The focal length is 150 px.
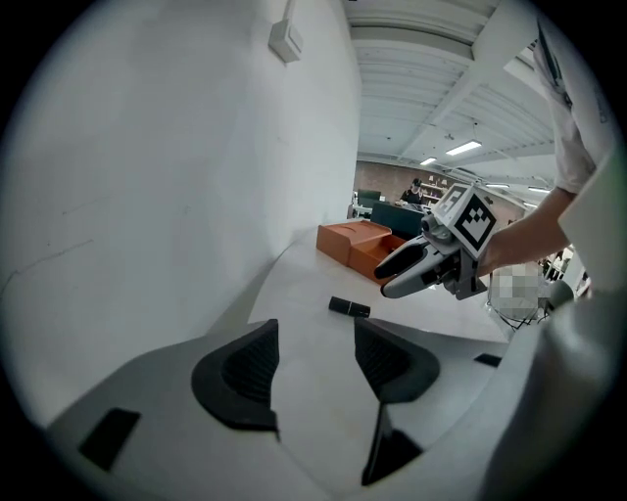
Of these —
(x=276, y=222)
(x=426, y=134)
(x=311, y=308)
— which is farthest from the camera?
(x=426, y=134)

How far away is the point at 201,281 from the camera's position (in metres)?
0.20

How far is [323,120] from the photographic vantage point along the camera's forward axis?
20.58 inches

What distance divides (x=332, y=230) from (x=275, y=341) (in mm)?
359

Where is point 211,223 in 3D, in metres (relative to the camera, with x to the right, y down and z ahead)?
(-0.161, -0.041, 0.203)

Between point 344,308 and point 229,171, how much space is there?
0.30m

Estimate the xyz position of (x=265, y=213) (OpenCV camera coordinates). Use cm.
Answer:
(-11.5, -8.4, 33.2)

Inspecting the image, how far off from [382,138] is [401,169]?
1.09 meters

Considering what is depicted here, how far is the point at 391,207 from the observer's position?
622mm

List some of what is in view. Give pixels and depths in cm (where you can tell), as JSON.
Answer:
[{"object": "box", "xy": [362, 247]}, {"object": "lipstick", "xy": [348, 308], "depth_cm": 24.0}]

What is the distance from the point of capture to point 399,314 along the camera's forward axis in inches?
9.77

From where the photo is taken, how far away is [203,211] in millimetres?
186

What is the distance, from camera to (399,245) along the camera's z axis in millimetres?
486

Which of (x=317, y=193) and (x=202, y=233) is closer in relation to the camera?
(x=202, y=233)

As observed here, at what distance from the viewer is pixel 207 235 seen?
0.20 meters

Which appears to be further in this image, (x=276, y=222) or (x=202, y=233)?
(x=276, y=222)

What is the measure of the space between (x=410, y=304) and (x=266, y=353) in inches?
12.34

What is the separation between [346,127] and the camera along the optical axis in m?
0.95
